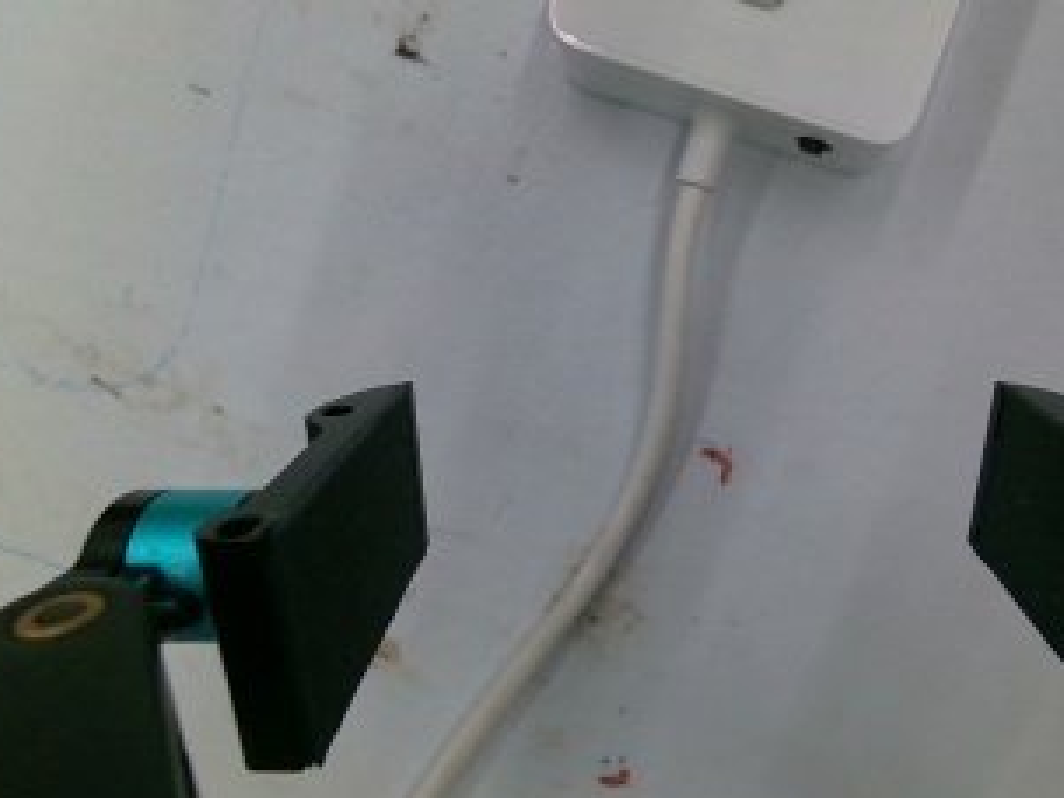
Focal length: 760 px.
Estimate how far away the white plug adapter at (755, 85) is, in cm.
18.0
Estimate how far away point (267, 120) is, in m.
0.202
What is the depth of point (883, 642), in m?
0.209
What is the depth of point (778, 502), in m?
0.206
